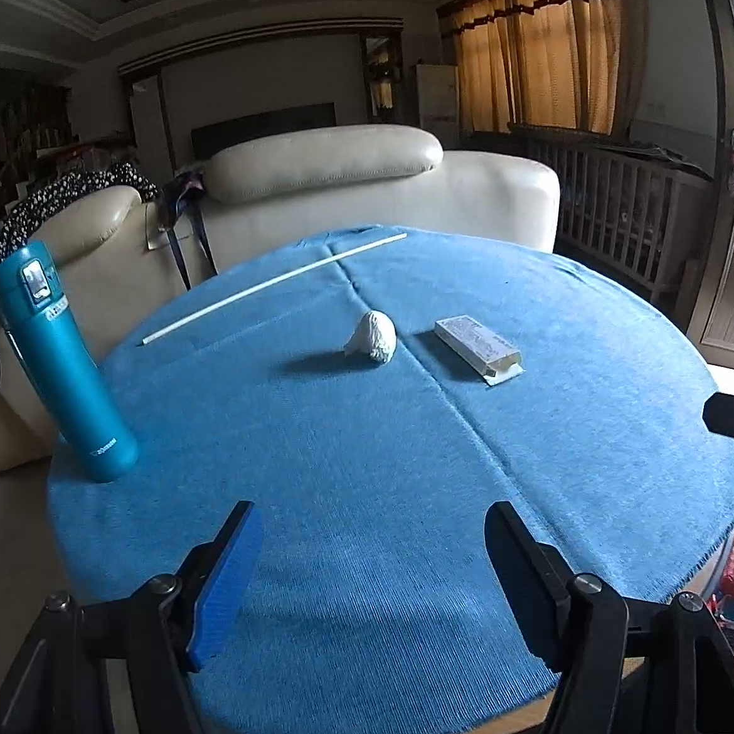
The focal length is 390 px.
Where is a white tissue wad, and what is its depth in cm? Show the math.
Location: (373, 337)
Opposite edges: (368, 355), (379, 312)
Apparent span = √((379 - 368)² + (355 - 312)²) = 44 px
Physical span ≈ 4.5 cm
Distance from the camera = focal length × physical span / apparent span = 390 × 4.5 / 44 = 39.9 cm
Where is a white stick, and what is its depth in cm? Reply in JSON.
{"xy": [401, 236], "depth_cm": 76.2}
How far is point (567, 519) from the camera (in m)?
0.244
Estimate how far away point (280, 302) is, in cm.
54.6
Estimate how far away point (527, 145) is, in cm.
201.1
